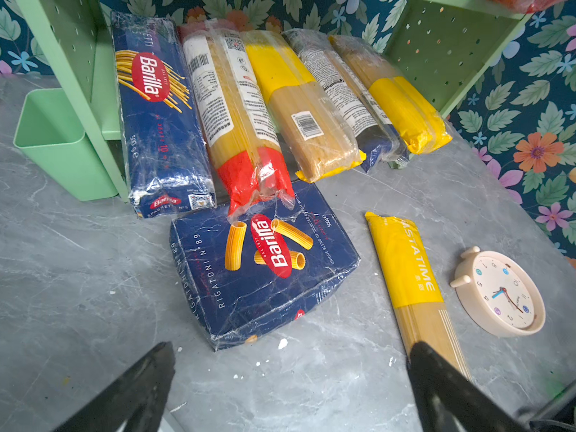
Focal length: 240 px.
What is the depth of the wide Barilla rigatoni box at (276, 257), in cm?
28.6
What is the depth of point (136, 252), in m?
0.317
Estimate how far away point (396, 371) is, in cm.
31.7
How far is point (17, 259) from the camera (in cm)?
28.3
